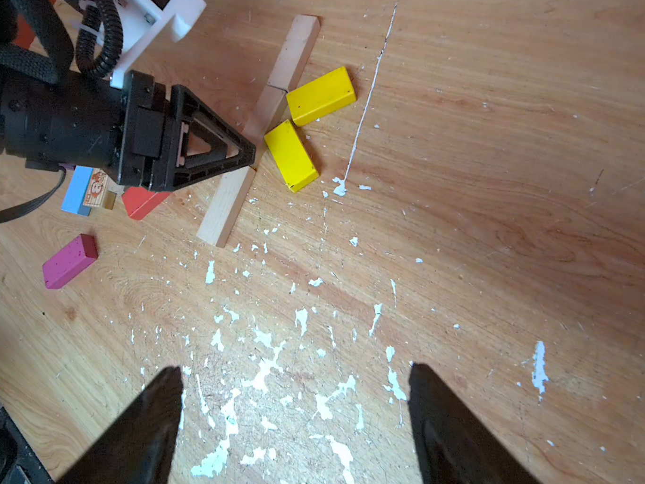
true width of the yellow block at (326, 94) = 32 mm
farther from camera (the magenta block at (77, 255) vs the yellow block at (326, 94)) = The magenta block
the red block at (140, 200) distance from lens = 330 mm
